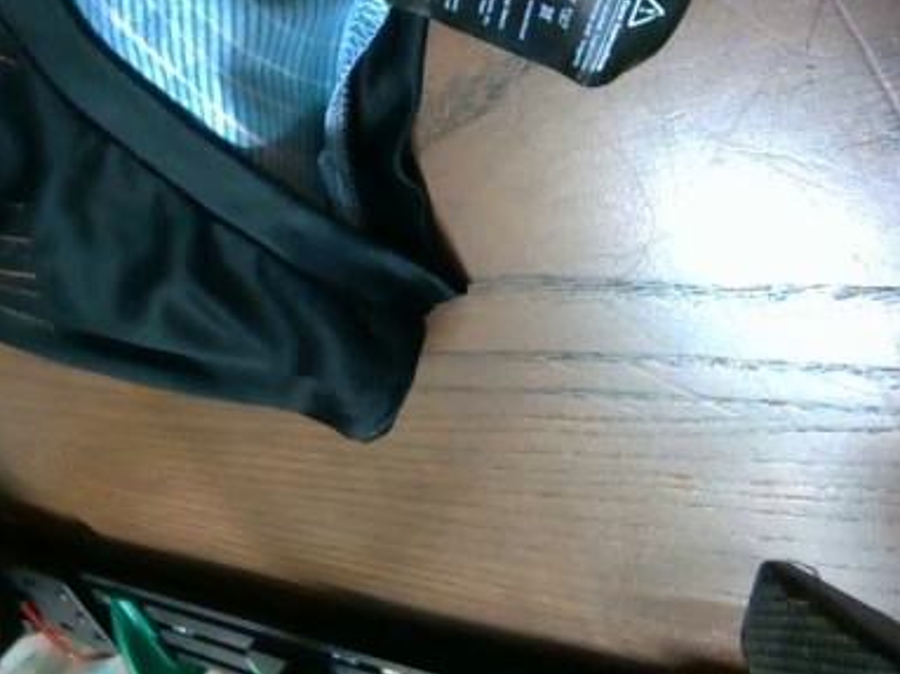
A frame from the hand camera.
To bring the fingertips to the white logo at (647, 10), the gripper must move 0.046 metres right, 0.069 metres up and 0.066 metres forward.
